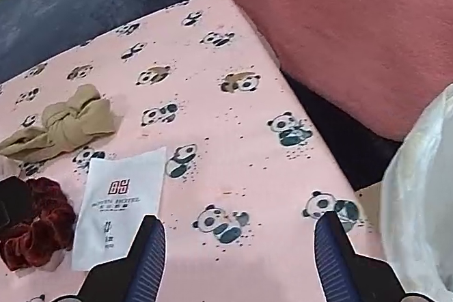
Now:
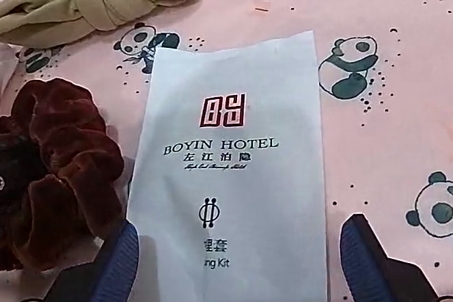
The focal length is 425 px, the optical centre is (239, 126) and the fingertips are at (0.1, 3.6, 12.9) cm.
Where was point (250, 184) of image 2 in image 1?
[126, 217]
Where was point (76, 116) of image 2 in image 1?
[52, 193]
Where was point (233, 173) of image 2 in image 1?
[119, 213]
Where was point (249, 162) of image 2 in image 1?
[126, 208]
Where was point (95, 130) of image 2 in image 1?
[61, 199]
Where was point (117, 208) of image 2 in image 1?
[71, 233]
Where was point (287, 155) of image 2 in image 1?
[144, 204]
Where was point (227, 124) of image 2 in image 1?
[119, 193]
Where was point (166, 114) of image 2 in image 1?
[94, 190]
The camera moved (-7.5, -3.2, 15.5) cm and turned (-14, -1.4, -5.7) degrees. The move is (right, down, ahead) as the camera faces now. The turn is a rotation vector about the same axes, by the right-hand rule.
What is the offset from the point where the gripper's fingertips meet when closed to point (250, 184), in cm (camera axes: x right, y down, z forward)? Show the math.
Same point in image 1: (126, 217)
Lens distortion: small
With the camera's turn undone = (126, 217) rotated by (14, 1.4, 5.7) degrees = (136, 101)
Disparity in x = 136 − 250 = -114 px
Pixels from centre = 136 − 239 = -103 px
Depth = (focal length × move right − pixels from centre × move ahead) / disparity = (425 × (-7.5) − (-103) × 15.5) / (-114) = (-3187.5 − (-1596.5)) / (-114) = -1591 / (-114) = 14.0 cm
Right of the camera = (x − centre x) × depth / focal length = (250 − 239) × 14.0 / 425 = 0.4 cm
Down from the camera = (y − centre y) × depth / focal length = (184 − 126) × 14.0 / 425 = 1.9 cm
From the fingertips = (right, down, depth) − fingertips = (0.4, 1.9, 14.0) − (0.1, 3.6, 12.9) = (0.3, -1.7, 1.1) cm
Would the fingertips close on that exact spot? maybe
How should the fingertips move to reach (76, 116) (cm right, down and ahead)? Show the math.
Same point in image 1: (52, 193)
Lens distortion: too large to triangulate
Depth by eye ≈ 14.5 cm
Right of the camera ≈ -5.8 cm
Down from the camera ≈ -0.4 cm
From the fingertips = (right, down, depth) − fingertips = (-5.8, -0.4, 14.5) − (0.1, 3.6, 12.9) = (-5.9, -4.0, 1.6) cm
Would the fingertips close on that exact spot? no
